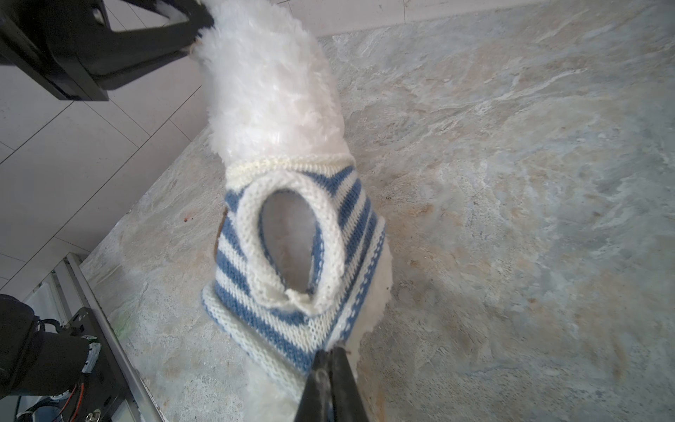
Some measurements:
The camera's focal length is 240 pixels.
**In terms of depth, which comes first from the camera: the surface at (x=68, y=330) or the surface at (x=102, y=149)?**
surface at (x=68, y=330)

**Does the surface at (x=75, y=367) lie beyond 710 millimetres of the camera? True or false?**
False

**The surface at (x=198, y=321) and the surface at (x=527, y=174): which one is nearer to the camera?**
surface at (x=527, y=174)

